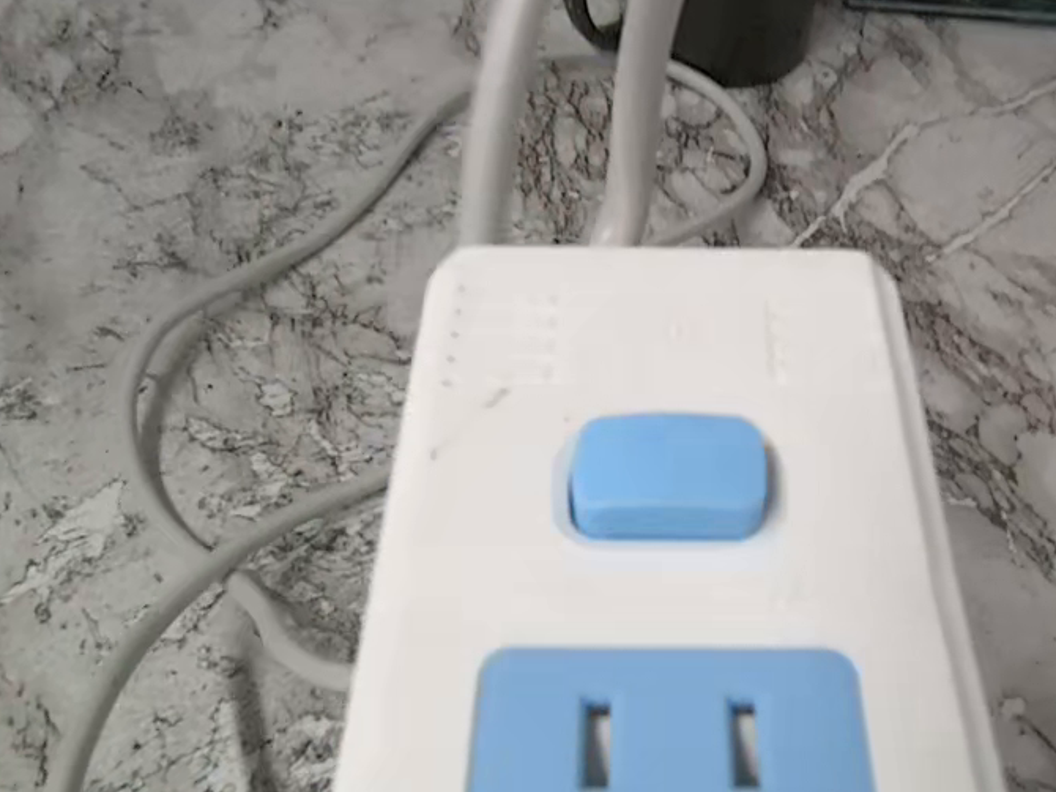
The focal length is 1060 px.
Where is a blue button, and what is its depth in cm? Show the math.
Position in the image: (667, 477)
Endpoints: (571, 477), (768, 477)
Size in the image = 768 - 571 = 197 px
Physical size ~ 2.0 cm
Distance = focal length * physical size / size in the image = 1060 * 2.0 / 197 = 10.8 cm
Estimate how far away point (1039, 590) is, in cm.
32.8
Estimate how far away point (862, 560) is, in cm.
10.8
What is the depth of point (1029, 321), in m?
0.400
